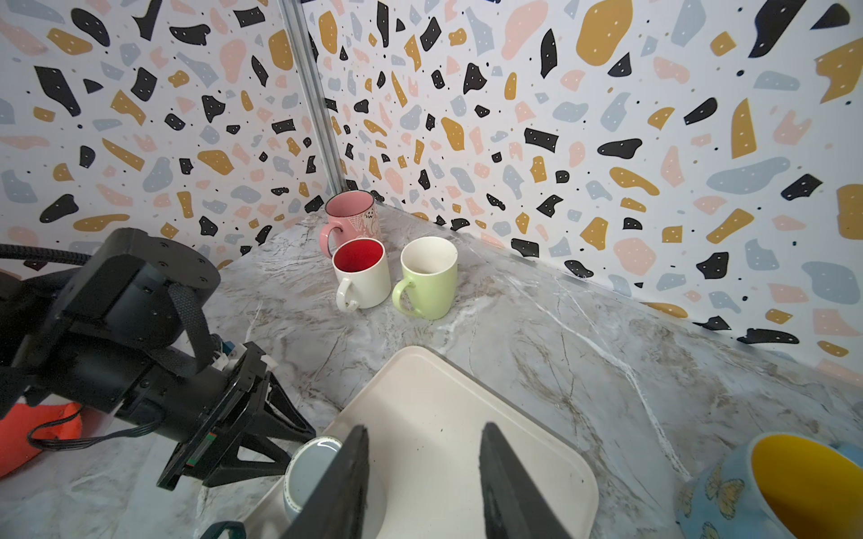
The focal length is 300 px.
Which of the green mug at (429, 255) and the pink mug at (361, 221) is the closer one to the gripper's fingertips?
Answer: The green mug
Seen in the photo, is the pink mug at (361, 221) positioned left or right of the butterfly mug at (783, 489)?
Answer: Left
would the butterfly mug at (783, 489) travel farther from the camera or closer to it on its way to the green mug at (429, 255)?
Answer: Farther
